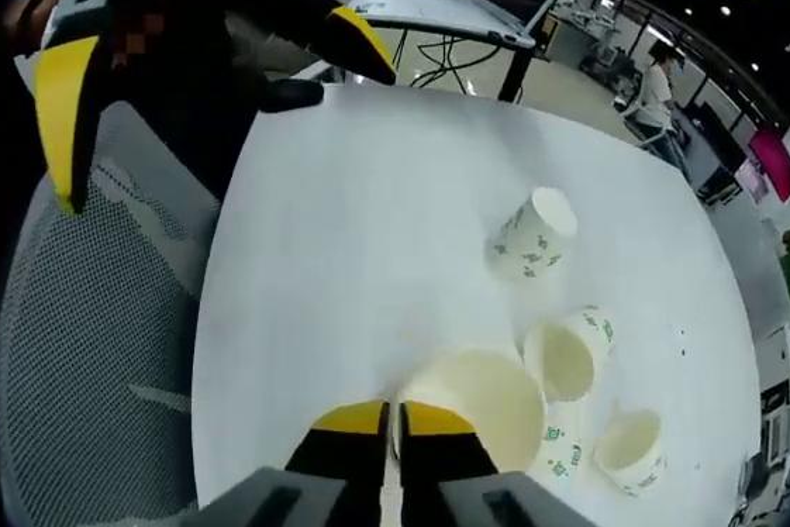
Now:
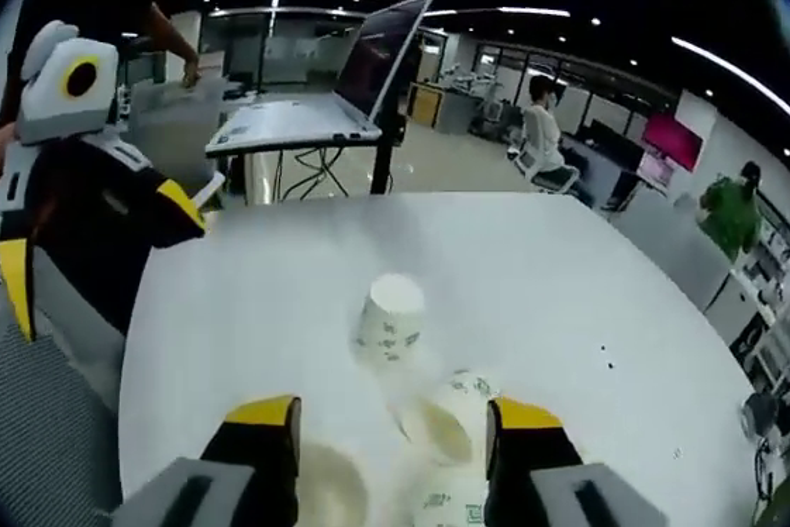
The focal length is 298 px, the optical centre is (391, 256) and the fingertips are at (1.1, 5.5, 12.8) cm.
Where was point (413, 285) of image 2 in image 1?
[569, 208]
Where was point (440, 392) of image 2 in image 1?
[575, 321]
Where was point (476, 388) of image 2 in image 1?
[604, 329]
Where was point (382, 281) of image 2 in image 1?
[540, 193]
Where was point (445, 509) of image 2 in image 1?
[556, 445]
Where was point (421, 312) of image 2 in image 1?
[574, 236]
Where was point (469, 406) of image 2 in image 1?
[598, 344]
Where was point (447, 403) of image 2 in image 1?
[582, 334]
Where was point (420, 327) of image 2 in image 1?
[563, 251]
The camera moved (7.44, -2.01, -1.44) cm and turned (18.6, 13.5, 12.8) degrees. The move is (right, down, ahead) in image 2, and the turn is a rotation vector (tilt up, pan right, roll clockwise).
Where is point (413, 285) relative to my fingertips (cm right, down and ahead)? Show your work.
Same point in image 1: (569, 208)
Lens distortion: too large to triangulate
Depth ≈ 28.1 cm
Right of the camera = (x - centre x) · depth / focal length = (413 - 391) · 28.1 / 298 = 2.1 cm
Down from the camera = (y - centre y) · depth / focal length = (285 - 256) · 28.1 / 298 = 2.7 cm
Offset = (right, down, depth) - fingertips = (2.1, 2.7, 28.1) - (1.1, 5.5, 12.8) = (1.0, -2.8, 15.3) cm
If I closed now, would that point be between the fingertips? no
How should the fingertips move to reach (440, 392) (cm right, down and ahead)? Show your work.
Same point in image 1: (575, 321)
Lens distortion: too large to triangulate
Depth ≈ 21.8 cm
Right of the camera ≈ 3.9 cm
Down from the camera ≈ 10.8 cm
Offset = (right, down, depth) - fingertips = (3.9, 10.8, 21.8) - (1.1, 5.5, 12.8) = (2.8, 5.3, 9.0) cm
If I closed now, would that point be between the fingertips? no
